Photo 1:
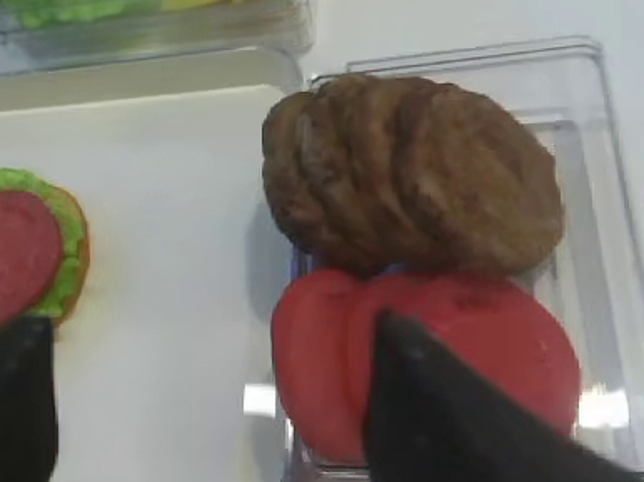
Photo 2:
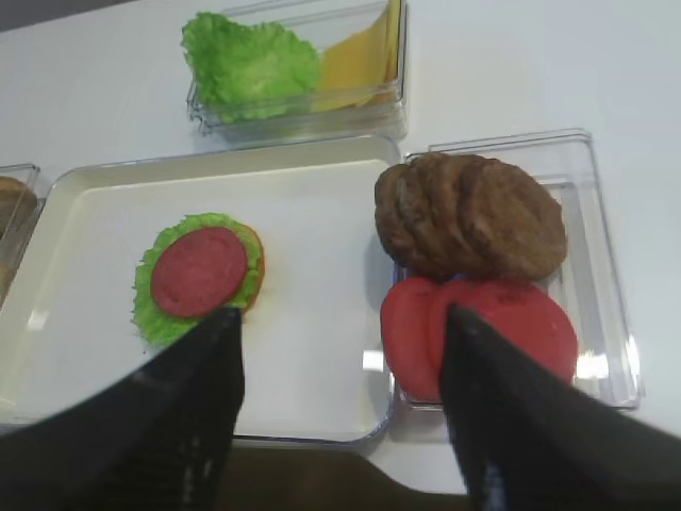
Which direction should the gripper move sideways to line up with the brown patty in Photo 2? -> Right
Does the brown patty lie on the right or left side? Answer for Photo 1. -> Right
